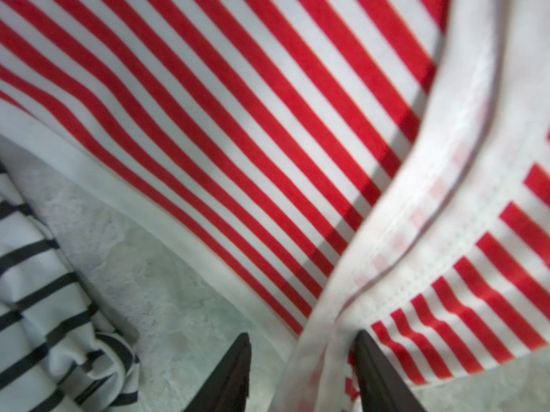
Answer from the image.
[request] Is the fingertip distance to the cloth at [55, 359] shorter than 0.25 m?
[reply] yes
